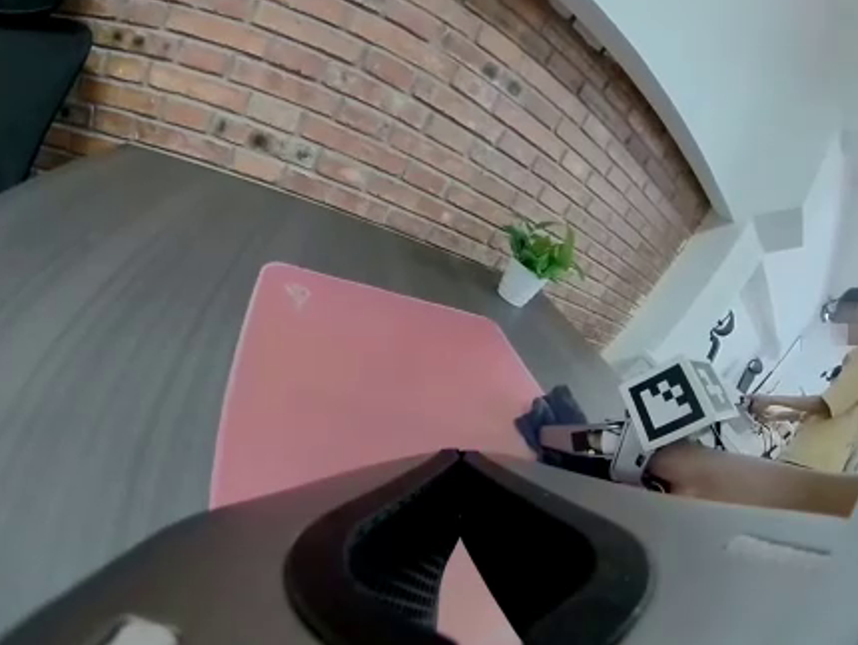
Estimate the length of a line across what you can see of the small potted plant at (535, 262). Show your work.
Actual size ≈ 15.9 cm
Opposite edges: (510, 262), (578, 264)
Size in the image = √((578 − 510)² + (264 − 262)²) = 68 px
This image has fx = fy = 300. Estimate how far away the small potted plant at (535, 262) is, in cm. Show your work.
Depth = focal length × actual size / size in the image = 300 × 15.9 / 68 = 70.1 cm
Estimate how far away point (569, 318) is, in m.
1.159
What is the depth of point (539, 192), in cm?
80.2
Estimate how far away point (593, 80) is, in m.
0.650
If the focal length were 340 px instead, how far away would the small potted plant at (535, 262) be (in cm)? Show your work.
Depth = focal length × actual size / size in the image = 340 × 15.9 / 68 = 79.5 cm
